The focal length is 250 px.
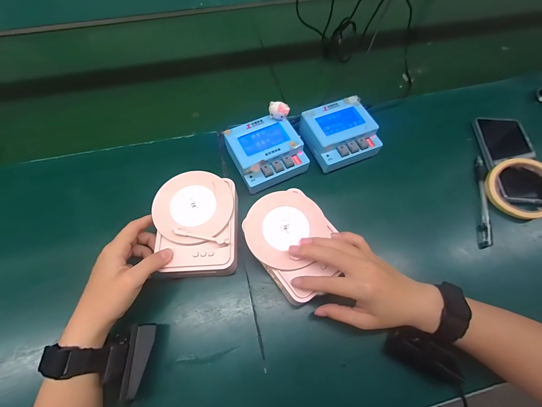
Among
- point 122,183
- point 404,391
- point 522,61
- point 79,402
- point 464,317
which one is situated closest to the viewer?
point 79,402

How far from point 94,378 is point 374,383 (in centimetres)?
30.1

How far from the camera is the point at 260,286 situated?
0.331m

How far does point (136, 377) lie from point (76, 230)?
0.337 m

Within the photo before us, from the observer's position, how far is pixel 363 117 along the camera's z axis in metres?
0.404

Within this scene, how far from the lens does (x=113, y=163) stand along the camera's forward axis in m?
0.485

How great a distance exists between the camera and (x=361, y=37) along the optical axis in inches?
20.23

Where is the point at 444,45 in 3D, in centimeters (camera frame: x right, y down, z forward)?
(47.3, -43.0, 68.7)

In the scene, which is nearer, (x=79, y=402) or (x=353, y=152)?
(x=79, y=402)

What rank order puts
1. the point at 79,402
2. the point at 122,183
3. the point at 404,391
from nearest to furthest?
1. the point at 79,402
2. the point at 404,391
3. the point at 122,183

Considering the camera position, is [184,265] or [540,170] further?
[540,170]

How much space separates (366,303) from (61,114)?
2.082 ft

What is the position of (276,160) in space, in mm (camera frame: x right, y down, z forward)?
(8, -64, 376)

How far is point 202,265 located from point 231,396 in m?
0.147

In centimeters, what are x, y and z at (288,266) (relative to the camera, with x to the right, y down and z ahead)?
(2.1, 7.3, 29.4)

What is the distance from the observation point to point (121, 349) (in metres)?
0.249

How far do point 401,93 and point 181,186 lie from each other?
18.99 inches

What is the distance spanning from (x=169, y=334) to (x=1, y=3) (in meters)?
1.607

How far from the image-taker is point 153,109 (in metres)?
0.596

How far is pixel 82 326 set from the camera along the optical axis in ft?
0.813

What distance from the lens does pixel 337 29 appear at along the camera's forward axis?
1.777 feet

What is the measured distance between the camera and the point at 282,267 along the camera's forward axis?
29.4 centimetres

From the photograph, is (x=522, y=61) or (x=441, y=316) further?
(x=522, y=61)
